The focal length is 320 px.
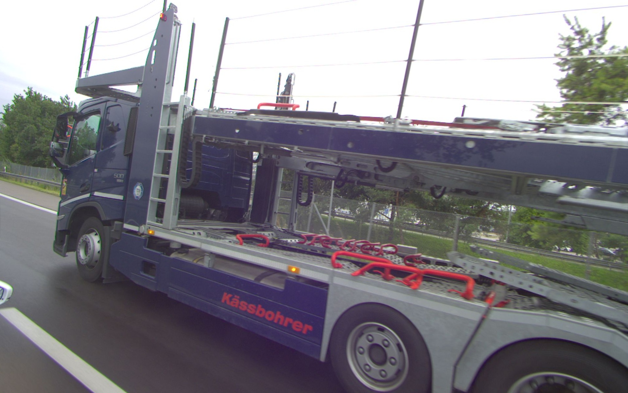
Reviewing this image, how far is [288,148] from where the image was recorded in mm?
2979

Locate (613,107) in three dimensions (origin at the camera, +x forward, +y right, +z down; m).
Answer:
(1.74, 1.61, -0.50)

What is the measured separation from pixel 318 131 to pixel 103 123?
12.2ft

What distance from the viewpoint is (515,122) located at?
203 cm

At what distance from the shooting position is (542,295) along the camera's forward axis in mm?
3758

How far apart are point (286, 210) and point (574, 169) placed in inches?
171

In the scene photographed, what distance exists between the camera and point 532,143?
75.9 inches

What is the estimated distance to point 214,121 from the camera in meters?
3.63

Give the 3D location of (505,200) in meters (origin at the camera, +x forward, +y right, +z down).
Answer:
(4.08, 2.39, -0.06)

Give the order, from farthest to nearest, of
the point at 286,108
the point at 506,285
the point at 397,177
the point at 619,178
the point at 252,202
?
the point at 252,202 > the point at 397,177 > the point at 506,285 > the point at 286,108 > the point at 619,178

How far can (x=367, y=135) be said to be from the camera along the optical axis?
246cm

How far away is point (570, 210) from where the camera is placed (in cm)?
374

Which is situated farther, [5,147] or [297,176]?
[5,147]

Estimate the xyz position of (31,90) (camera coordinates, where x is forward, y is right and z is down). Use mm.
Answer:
(50351, -44217, -17242)

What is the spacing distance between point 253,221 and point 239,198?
0.50 m

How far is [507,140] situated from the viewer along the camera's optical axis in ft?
6.59

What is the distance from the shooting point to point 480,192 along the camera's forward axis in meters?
4.30

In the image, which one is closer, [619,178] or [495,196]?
[619,178]

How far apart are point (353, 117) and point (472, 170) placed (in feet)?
3.14

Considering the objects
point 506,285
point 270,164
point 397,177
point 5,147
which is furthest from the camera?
point 5,147

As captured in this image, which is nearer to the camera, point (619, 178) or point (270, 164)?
point (619, 178)

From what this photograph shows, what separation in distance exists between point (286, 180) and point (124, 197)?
2466mm

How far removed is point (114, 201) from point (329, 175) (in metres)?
3.14
